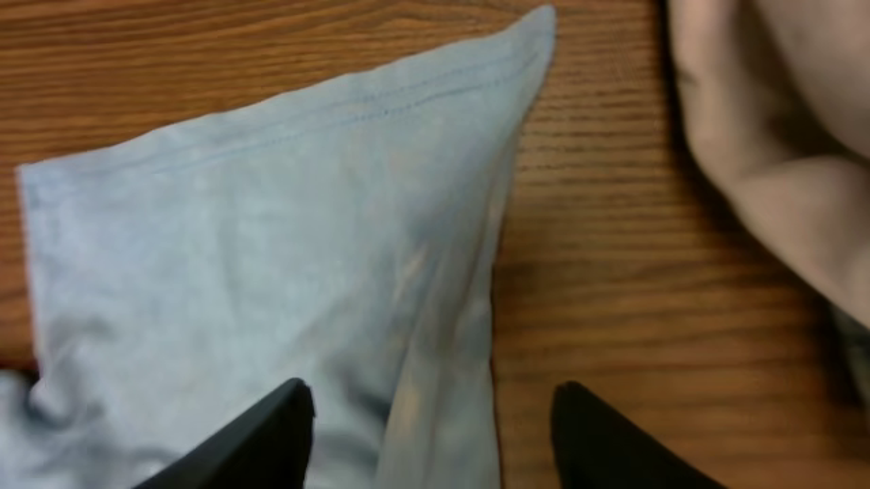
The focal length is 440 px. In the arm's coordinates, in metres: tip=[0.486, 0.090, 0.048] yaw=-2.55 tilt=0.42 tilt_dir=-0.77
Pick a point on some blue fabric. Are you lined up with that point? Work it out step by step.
Blue fabric: pixel (261, 243)
Spot straight below the gripper: (445, 346)
Gap right in the image ~ -0.064 m
Gap up in the image ~ 0.034 m
Image right, in the arm's axes = (cos(yaw), sin(yaw)) = (cos(-2.55), sin(-2.55)) = (-0.830, -0.558)
Image up, in the arm's axes = (-sin(yaw), cos(yaw)) = (0.558, -0.830)
Move = gap right * image right + gap up * image up = -0.064 * (-0.830, -0.558) + 0.034 * (0.558, -0.830) = (0.072, 0.007) m
Goal = tip + move = (0.486, 0.090) + (0.072, 0.007) = (0.558, 0.097) m
Length of the move = sqrt(0.072**2 + 0.007**2) = 0.072 m
Lined up (within 0.02 m)? 0.072 >= 0.02, so no
